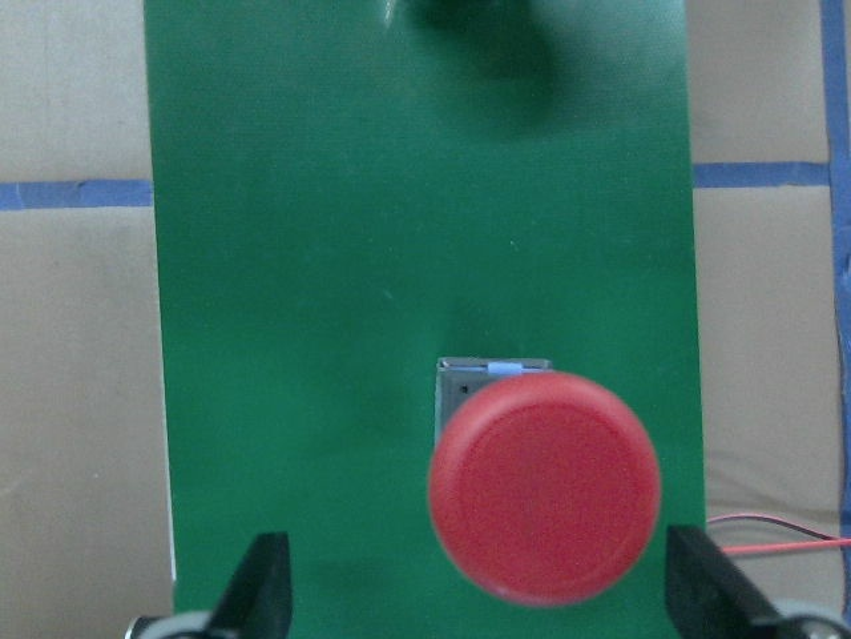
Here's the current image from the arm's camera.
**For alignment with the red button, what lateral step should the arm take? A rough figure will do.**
0.01 m right

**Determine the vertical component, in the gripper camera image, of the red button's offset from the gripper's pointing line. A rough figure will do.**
0.03 m up

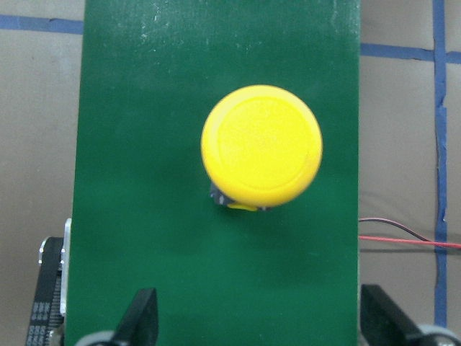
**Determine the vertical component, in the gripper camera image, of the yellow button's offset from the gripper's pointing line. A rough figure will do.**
0.07 m up

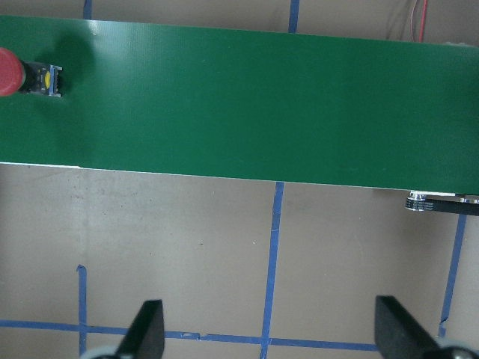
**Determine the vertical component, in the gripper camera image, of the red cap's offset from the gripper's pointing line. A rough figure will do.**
0.14 m up

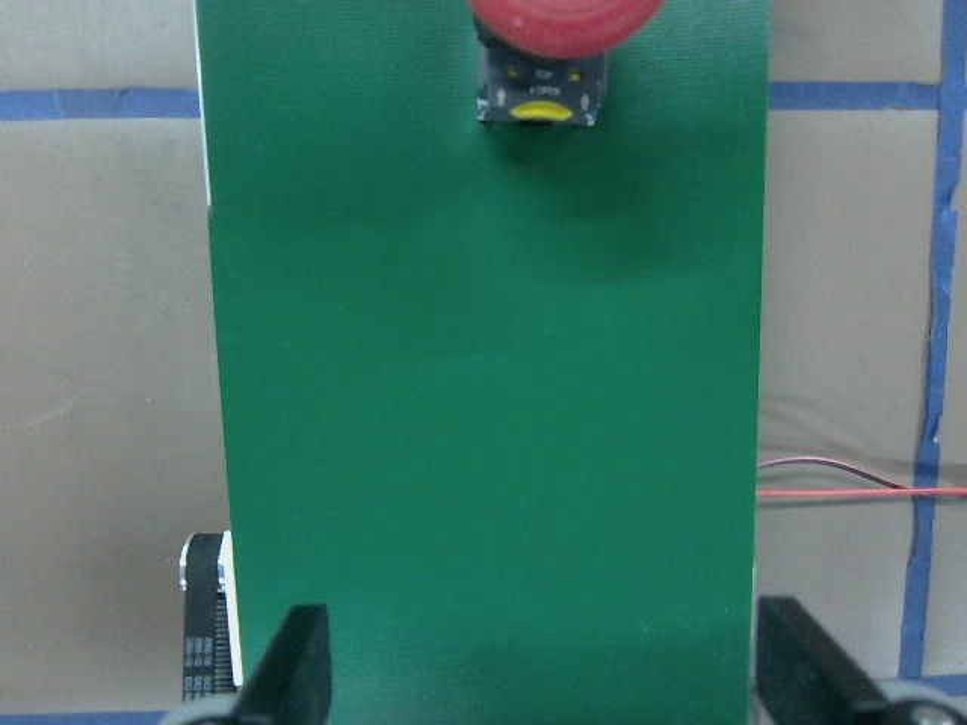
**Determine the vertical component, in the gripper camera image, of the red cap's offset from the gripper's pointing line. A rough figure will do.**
0.12 m up

